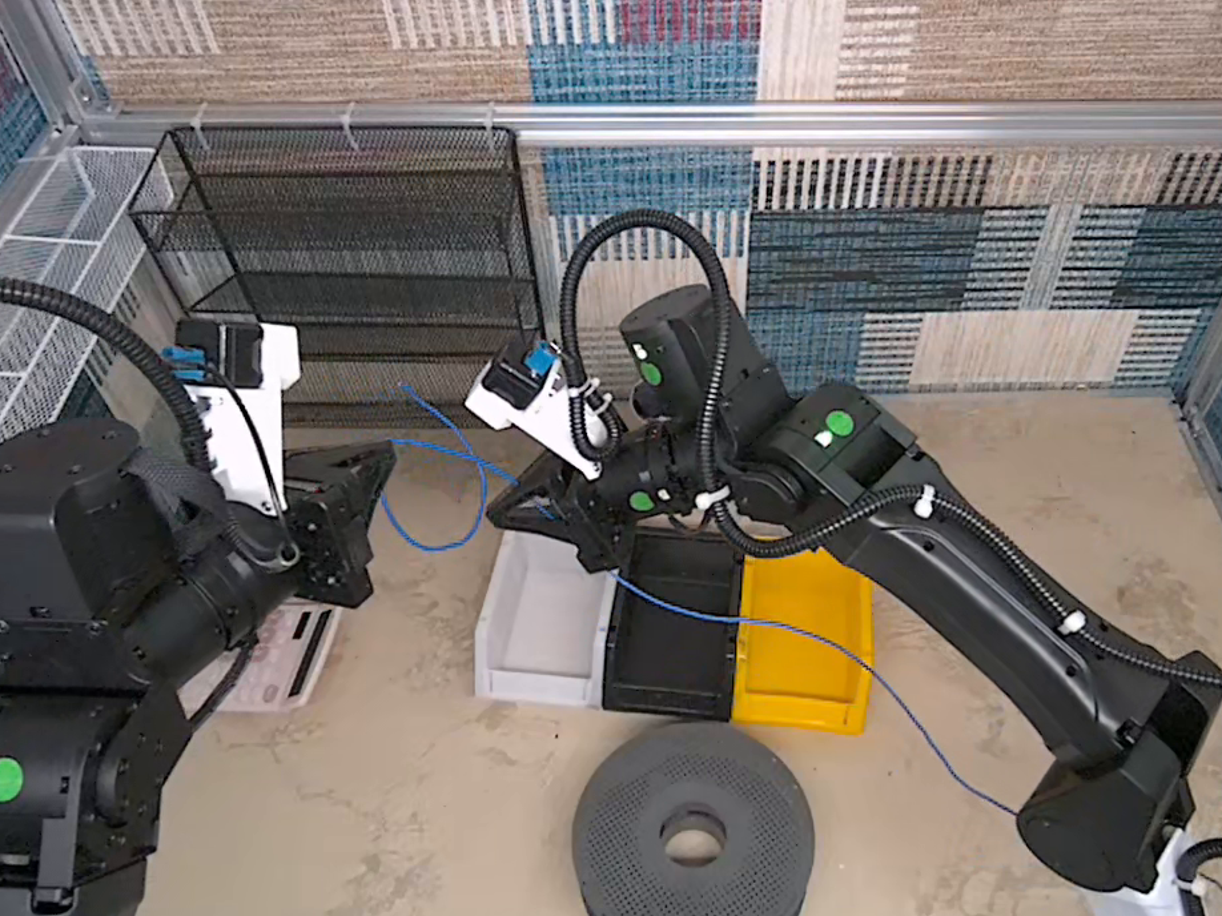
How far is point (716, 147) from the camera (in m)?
1.028
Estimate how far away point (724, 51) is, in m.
0.943
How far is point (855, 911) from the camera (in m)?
0.850
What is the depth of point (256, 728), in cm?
96.3
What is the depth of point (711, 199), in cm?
107.4
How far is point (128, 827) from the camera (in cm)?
39.1
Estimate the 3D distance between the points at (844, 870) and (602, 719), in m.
0.254
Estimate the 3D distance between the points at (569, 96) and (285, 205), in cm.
32.2
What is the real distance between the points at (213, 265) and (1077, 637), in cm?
98.2
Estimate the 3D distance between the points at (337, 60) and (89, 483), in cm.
68.8
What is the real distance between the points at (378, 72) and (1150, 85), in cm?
74.3
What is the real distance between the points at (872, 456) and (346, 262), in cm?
78.0
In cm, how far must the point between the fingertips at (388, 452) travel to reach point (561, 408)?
10.4
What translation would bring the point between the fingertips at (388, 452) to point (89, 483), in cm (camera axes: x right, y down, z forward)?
-5.4, 2.2, -20.4
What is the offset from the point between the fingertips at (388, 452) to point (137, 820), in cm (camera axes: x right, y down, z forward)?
-4.4, 15.4, -18.9
